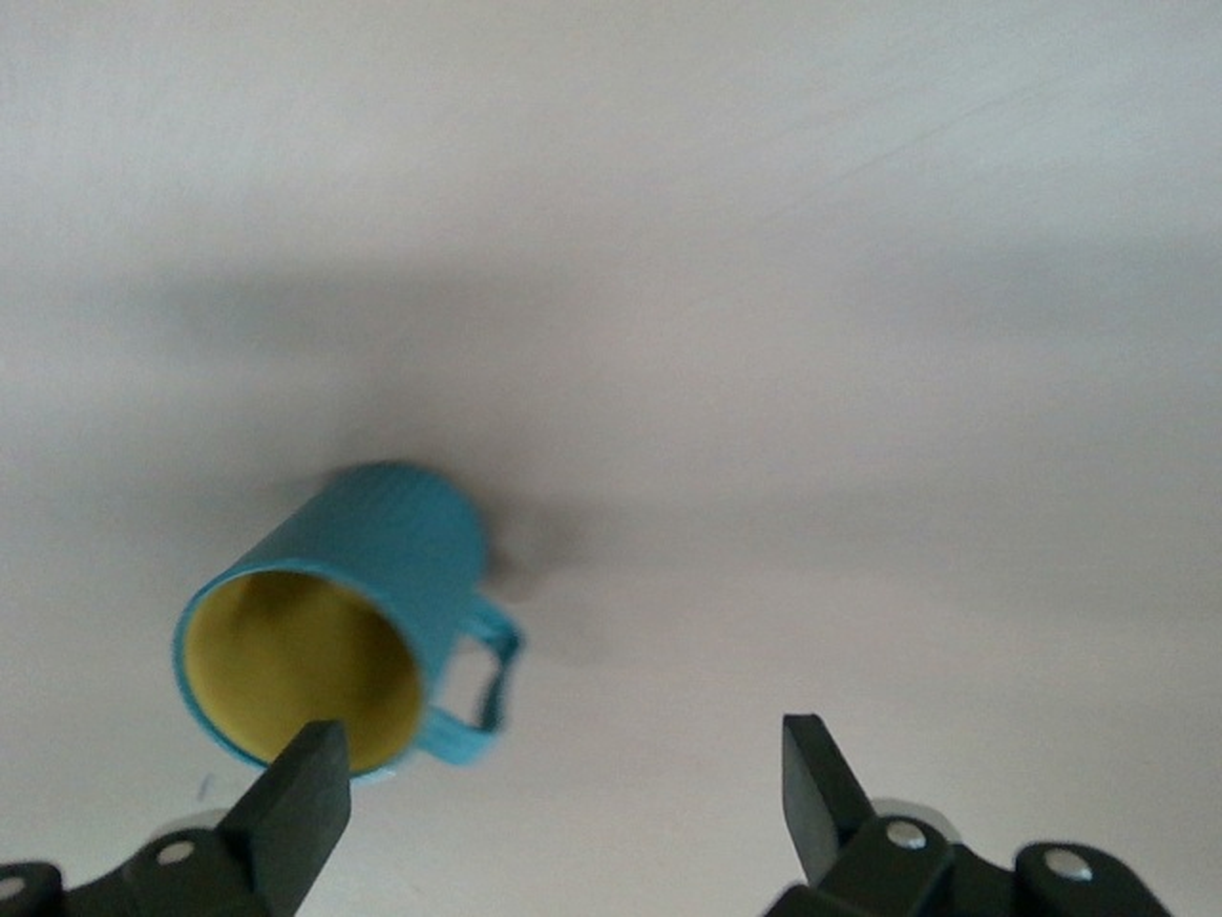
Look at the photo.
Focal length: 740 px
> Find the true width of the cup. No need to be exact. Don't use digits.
One hundred eight millimetres
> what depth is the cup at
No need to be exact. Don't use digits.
Two hundred seventy-six millimetres
